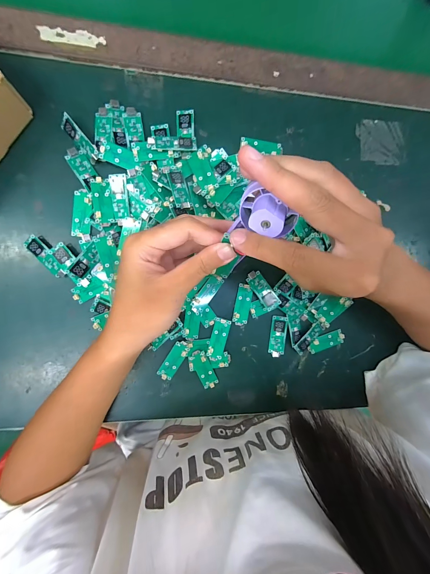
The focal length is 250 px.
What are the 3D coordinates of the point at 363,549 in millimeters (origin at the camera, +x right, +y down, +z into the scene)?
(94, 166, 157)

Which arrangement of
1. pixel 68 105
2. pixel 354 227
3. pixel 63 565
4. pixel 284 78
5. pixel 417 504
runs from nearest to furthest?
1. pixel 354 227
2. pixel 417 504
3. pixel 63 565
4. pixel 68 105
5. pixel 284 78

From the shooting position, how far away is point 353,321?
0.335m

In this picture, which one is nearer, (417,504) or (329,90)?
(417,504)

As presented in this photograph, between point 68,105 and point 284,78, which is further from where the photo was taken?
point 284,78

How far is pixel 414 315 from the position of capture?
0.234 metres

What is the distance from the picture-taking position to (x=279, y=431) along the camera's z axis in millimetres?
276

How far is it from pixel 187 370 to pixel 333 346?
195 millimetres

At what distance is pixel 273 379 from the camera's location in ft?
1.065

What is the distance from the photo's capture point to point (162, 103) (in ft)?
0.904

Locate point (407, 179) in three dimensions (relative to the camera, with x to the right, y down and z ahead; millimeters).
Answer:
(251, -140, 324)

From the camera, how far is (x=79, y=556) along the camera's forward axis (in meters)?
0.199

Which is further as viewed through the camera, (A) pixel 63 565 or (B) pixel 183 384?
(B) pixel 183 384

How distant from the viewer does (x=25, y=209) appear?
0.876 ft

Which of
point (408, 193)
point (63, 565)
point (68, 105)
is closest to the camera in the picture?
point (63, 565)

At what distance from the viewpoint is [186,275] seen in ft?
0.596

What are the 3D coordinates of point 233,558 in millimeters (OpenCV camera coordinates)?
(13, 194, 178)

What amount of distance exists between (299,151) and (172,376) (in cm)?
31.3

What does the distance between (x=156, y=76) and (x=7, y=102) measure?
0.147 meters

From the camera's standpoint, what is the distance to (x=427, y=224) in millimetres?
331

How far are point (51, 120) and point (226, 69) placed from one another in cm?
19.8

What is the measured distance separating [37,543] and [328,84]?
53.6 centimetres

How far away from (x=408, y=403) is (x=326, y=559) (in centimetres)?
17.8
